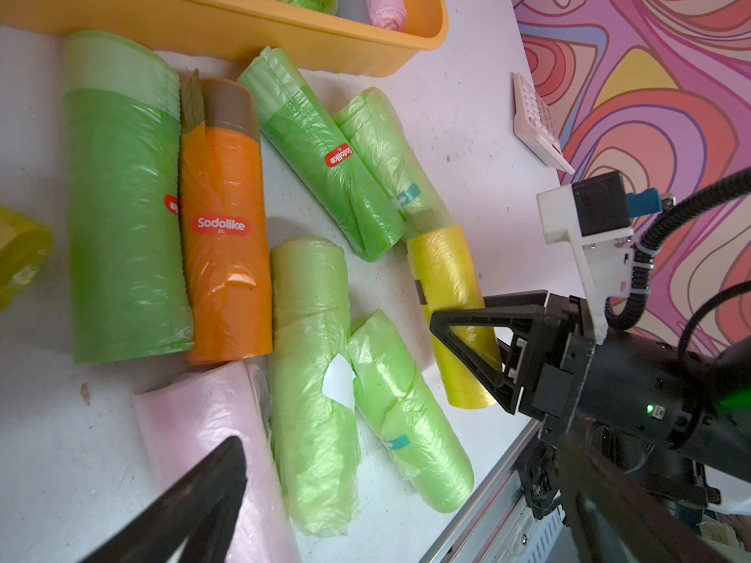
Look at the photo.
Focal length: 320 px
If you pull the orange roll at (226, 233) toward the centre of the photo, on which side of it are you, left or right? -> Right
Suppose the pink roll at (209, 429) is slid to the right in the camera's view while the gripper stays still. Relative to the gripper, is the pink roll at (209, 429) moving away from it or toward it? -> Toward it
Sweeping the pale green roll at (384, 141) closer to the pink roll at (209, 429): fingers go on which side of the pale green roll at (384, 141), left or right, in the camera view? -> Right
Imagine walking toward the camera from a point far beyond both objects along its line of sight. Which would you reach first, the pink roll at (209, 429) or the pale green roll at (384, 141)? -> The pale green roll
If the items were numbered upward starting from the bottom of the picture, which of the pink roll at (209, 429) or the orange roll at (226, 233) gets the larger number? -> The orange roll
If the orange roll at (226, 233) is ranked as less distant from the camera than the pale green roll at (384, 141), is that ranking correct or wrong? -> Correct
